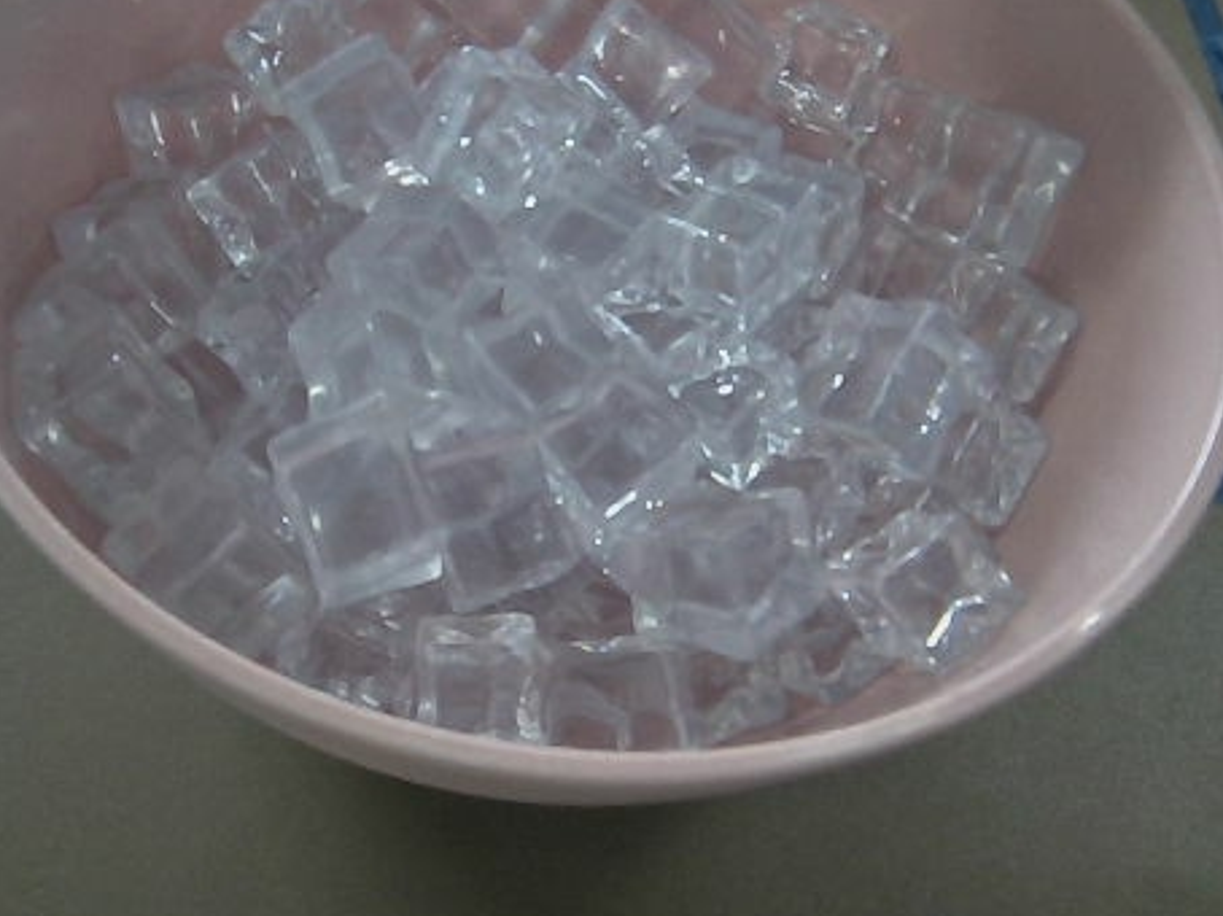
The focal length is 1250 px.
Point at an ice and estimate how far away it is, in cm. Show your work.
Location: (480, 664)
Opposite edges: (416, 677), (542, 677)
Span in pixels = 542 - 416 = 126 px
Physical span ≈ 1.9 cm
Depth = focal length * physical span / span in pixels = 1250 * 1.9 / 126 = 18.8 cm
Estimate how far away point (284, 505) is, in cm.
19.8
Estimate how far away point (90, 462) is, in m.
0.20
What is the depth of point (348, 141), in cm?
23.5
